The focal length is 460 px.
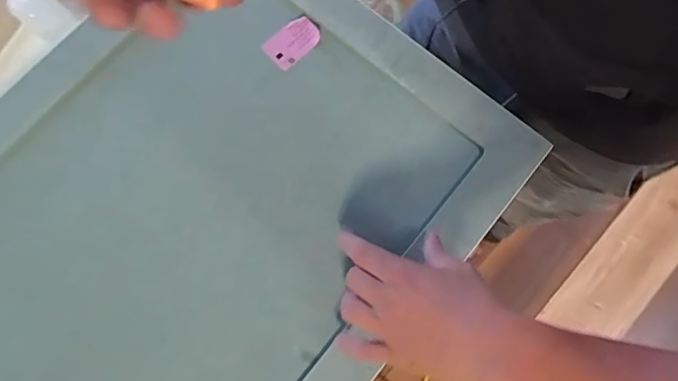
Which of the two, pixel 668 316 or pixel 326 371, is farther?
pixel 668 316

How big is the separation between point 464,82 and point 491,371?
29.5cm

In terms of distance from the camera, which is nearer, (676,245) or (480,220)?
(480,220)

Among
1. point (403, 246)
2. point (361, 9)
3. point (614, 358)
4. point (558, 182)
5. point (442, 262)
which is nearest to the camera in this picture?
point (614, 358)

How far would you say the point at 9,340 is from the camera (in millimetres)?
473

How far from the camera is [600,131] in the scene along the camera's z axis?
1.480ft

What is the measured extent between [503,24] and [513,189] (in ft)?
0.528

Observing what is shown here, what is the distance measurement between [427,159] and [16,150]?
1.374 ft

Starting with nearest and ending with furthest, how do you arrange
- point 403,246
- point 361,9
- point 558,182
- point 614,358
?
point 614,358 < point 403,246 < point 361,9 < point 558,182

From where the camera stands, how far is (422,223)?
18.17 inches

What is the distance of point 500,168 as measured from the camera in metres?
0.468

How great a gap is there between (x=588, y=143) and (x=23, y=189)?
57.8cm

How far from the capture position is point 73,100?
19.12 inches

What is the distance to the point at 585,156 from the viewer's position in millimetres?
523

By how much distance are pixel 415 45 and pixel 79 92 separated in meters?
0.357

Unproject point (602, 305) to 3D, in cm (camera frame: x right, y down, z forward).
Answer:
(73.3, 32.0, 127.0)

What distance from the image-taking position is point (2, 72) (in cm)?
61.1

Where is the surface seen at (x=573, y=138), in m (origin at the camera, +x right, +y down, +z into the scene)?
(0.249, -0.055, 0.485)

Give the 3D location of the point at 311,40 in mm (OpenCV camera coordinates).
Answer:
(-29, -164, 506)

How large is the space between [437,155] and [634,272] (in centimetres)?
112.4

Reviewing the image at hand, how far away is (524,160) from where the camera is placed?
469 millimetres

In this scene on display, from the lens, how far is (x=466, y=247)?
1.485ft

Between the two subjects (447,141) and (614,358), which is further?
(447,141)
